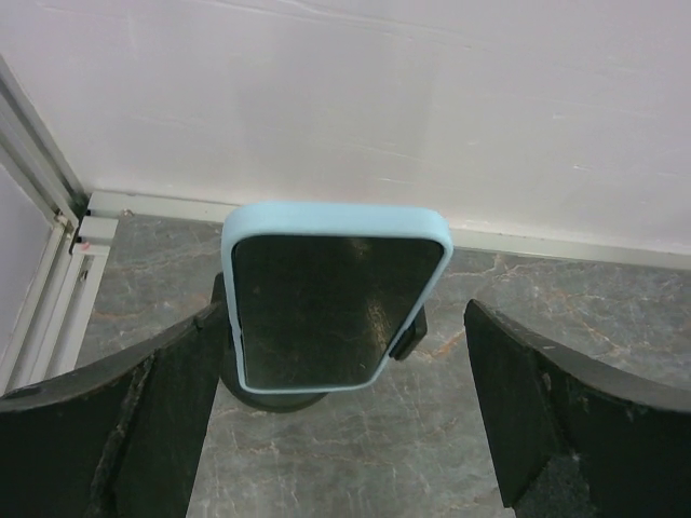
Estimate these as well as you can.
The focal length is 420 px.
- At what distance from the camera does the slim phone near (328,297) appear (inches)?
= 6.0
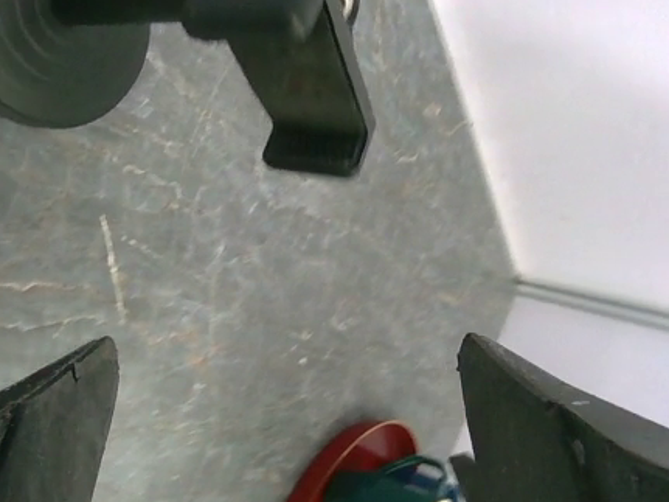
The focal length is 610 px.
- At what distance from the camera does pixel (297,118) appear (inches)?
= 7.9
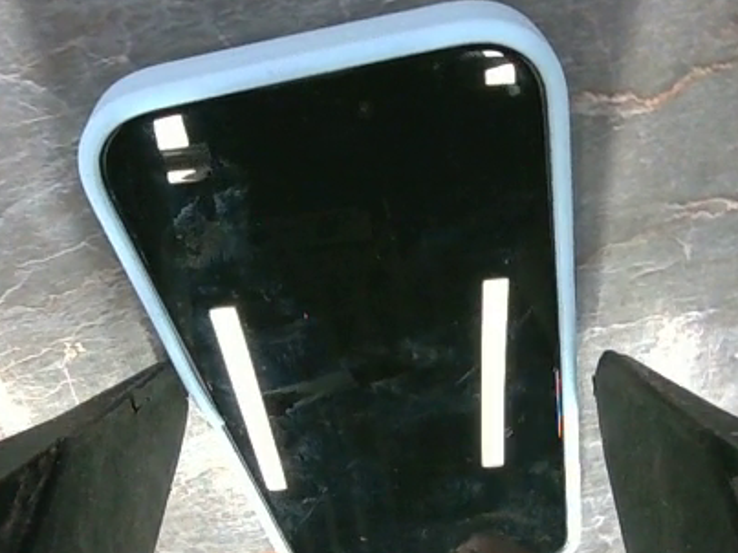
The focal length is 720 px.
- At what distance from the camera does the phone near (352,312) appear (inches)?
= 5.2
